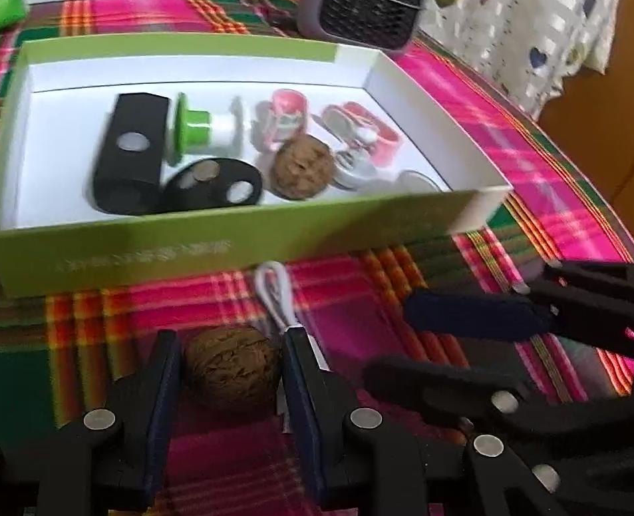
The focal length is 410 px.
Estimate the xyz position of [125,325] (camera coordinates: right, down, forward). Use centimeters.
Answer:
(-6.4, 2.4, 12.7)

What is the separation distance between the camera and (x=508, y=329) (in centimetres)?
14.7

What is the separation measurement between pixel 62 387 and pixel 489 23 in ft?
3.308

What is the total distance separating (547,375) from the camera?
0.597 feet

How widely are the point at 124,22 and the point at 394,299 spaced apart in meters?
0.302

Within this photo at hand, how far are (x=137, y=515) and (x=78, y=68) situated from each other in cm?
22.2

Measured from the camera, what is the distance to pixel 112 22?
269 millimetres

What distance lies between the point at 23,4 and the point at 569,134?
113.2 centimetres

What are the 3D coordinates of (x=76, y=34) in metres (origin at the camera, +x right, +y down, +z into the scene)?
(-0.178, -0.174, 0.241)

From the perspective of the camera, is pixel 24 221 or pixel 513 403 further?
pixel 24 221

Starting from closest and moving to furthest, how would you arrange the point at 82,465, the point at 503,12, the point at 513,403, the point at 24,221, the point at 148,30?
the point at 82,465, the point at 513,403, the point at 24,221, the point at 148,30, the point at 503,12

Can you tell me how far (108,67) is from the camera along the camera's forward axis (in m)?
0.195

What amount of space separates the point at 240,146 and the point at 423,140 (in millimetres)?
132

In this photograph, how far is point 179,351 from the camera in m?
0.110

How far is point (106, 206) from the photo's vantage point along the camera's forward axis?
14.3 cm

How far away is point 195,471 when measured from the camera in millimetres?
107

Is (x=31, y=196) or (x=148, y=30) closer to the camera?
(x=31, y=196)

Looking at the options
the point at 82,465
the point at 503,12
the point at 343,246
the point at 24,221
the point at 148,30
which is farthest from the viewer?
the point at 503,12

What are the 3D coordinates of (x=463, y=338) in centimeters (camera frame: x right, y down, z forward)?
(6.8, 3.6, 17.7)

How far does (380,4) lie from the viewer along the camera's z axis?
0.315 m

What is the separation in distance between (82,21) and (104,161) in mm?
228

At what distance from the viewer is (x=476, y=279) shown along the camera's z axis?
0.205 m
